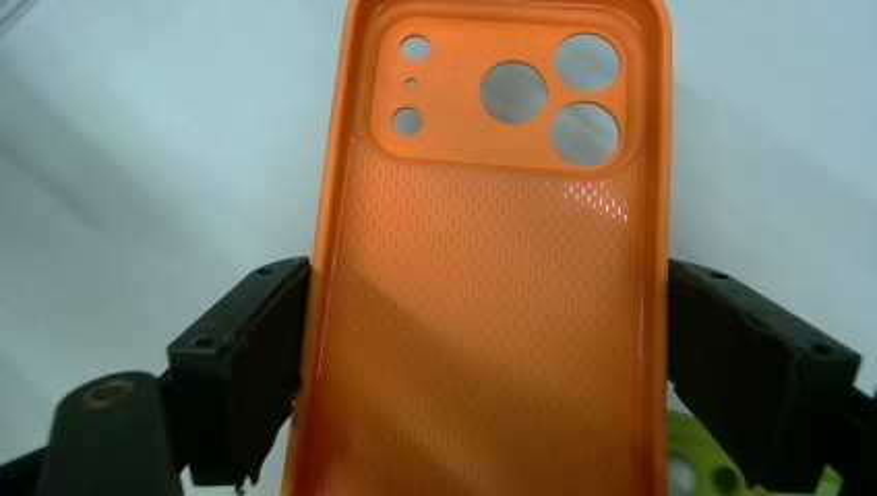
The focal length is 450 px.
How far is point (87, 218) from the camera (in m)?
0.148
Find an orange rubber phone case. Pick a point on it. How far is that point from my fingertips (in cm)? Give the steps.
Where the fingertips would meet: pixel (474, 274), depth: about 11.2 cm
Orange rubber phone case: pixel (482, 368), depth: about 8.7 cm
Ahead = object depth - fingertip depth = 8.7 - 11.2 = -2.5 cm
Right of the fingertips: about 0.0 cm
Down from the fingertips: about 1.7 cm
Total distance = sqrt(ahead^2 + right^2 + down^2) = sqrt((-2.5)^2 + 0.0^2 + 1.7^2) = 3.0 cm
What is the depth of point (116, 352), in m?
0.139
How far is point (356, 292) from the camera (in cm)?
9.0
